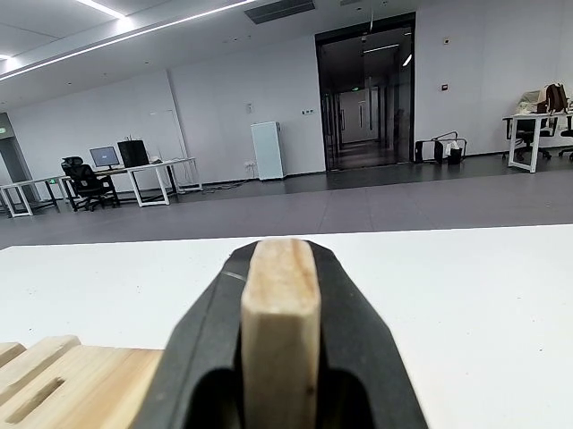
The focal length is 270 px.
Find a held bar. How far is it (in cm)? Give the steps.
Location: (280, 340)
Edge pixels: (241, 333), (320, 333)
Span in the image = 320 - 241 = 79 px
Physical span ≈ 1.7 cm
Distance from the camera = focal length · physical span / span in the image = 270 · 1.7 / 79 = 5.8 cm
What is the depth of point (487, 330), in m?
0.21
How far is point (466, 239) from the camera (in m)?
0.36
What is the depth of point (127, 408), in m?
0.15
